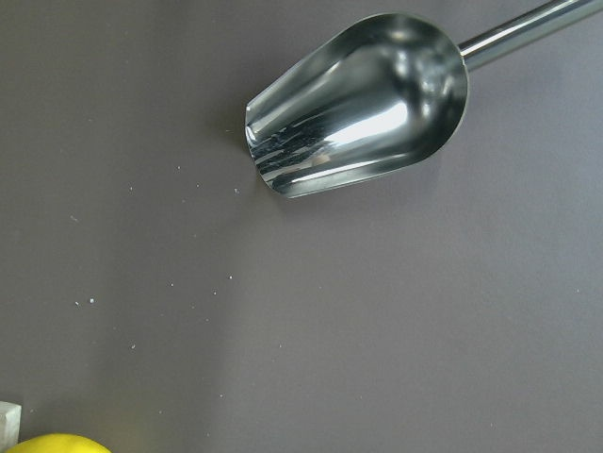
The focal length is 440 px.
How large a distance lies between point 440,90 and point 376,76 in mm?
42

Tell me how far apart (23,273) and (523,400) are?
14.93 inches

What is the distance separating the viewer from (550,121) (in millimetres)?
314

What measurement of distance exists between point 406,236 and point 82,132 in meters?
0.25

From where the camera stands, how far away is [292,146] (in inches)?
11.60

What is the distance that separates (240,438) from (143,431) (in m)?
0.07

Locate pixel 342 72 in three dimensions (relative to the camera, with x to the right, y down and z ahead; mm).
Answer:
(26, -99, 282)

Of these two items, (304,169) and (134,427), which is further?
(134,427)

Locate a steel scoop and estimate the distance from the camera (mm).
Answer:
[364,99], 285 mm

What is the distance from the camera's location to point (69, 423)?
1.054 ft

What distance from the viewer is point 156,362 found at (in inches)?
12.59

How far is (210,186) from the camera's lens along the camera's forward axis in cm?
31.5

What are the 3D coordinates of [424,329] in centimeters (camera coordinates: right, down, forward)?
(8.9, 7.7, 31.9)

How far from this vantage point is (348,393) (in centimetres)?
32.1

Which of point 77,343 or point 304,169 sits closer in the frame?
point 304,169

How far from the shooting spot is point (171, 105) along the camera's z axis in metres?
0.31

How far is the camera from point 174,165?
31.4 cm
